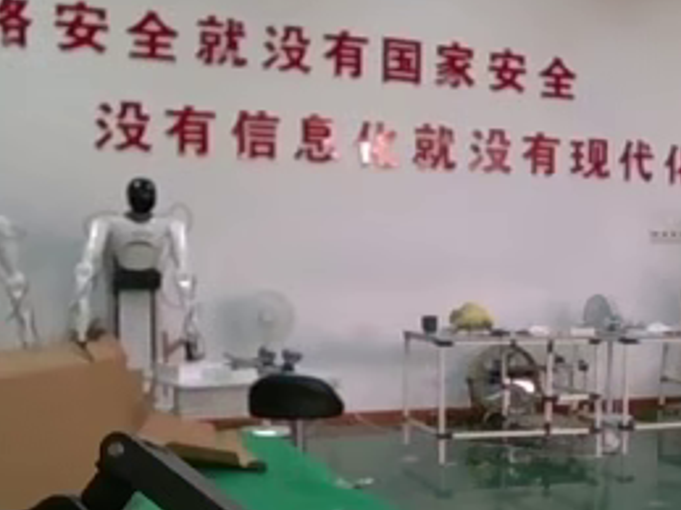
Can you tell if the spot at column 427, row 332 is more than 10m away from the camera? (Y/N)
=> N
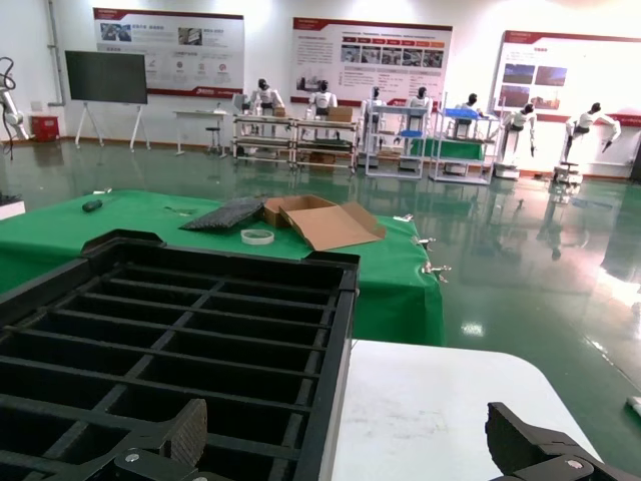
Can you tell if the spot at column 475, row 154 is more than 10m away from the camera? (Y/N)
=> N
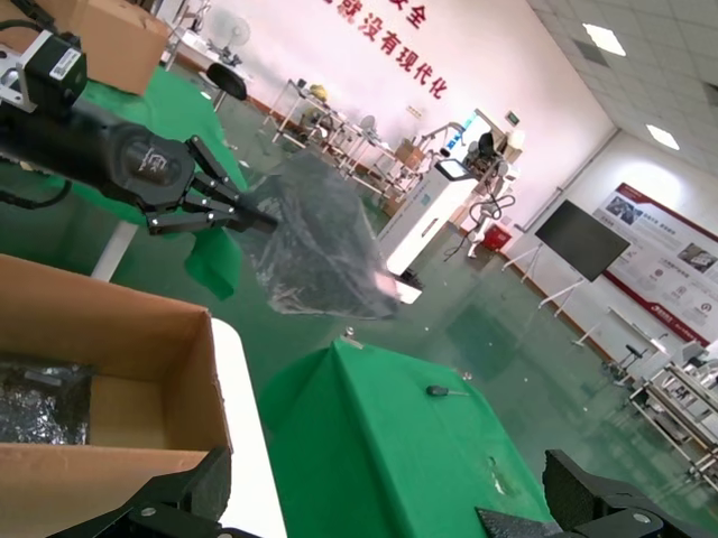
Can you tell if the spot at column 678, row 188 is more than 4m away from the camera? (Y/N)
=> Y
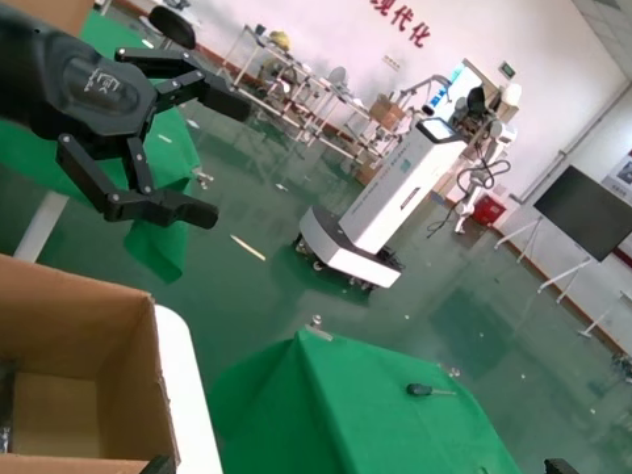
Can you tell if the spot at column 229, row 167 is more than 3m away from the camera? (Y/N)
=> Y
